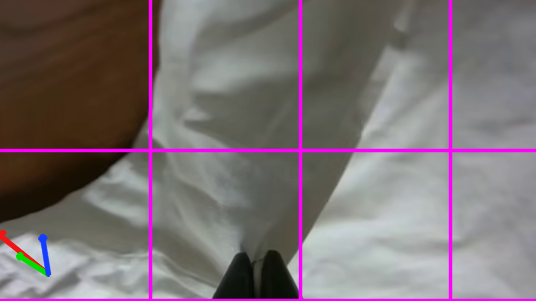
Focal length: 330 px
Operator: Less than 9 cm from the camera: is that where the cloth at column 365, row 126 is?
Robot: no
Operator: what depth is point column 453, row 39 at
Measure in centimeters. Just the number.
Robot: 13.4
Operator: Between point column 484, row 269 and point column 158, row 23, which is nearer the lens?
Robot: point column 484, row 269
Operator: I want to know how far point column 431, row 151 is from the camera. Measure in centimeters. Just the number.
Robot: 15.2
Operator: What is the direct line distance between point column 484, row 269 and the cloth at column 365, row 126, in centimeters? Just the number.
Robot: 8.9
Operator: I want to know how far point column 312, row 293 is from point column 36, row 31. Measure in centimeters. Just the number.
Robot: 26.2
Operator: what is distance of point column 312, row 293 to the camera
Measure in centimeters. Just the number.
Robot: 20.3
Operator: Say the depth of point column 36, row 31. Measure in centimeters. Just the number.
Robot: 23.5
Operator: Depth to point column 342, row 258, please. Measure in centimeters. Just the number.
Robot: 18.7
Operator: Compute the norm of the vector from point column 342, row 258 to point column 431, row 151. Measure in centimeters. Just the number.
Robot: 7.7
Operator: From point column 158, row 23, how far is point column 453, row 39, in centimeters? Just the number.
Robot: 15.1
